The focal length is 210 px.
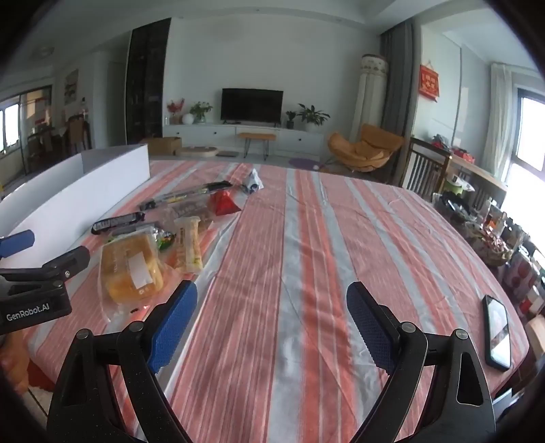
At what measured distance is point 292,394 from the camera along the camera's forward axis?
0.144 metres

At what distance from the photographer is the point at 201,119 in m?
2.745

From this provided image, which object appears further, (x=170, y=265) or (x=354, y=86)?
(x=354, y=86)

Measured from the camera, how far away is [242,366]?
16.6 centimetres

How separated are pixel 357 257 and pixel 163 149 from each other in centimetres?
296.6

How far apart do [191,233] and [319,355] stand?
23.2 cm

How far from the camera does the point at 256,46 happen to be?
85.60 inches

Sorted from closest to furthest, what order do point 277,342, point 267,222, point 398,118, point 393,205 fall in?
point 277,342 → point 267,222 → point 393,205 → point 398,118

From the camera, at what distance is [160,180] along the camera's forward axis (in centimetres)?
52.4

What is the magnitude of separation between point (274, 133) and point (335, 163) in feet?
3.027

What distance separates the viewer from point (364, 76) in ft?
6.832

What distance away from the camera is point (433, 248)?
0.366 meters

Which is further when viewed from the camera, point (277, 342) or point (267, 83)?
point (267, 83)

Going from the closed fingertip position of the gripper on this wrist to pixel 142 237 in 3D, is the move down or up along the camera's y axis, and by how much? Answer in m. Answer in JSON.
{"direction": "up", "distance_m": 0.022}

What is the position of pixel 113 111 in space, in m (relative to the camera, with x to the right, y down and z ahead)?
(-3.160, -2.308, 2.895)

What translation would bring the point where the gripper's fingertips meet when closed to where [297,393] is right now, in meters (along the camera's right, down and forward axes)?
(0.024, 0.115, 0.016)

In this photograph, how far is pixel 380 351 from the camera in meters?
0.064

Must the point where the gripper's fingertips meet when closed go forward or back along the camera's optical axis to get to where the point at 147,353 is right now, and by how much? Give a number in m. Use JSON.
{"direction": "back", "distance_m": 0.074}

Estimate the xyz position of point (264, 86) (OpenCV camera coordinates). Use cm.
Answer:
(-7.2, -195.1, 250.3)

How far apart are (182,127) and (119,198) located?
2.856 m

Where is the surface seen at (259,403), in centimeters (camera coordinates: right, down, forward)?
(-0.9, 15.5, 13.5)

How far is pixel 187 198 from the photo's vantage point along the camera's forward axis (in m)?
0.409

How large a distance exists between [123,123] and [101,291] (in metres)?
4.352

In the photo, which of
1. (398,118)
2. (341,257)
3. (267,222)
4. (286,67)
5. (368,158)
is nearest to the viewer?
(341,257)

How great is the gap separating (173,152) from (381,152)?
2604mm

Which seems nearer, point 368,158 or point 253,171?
point 253,171

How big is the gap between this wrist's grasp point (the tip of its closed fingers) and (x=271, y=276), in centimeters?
14.9
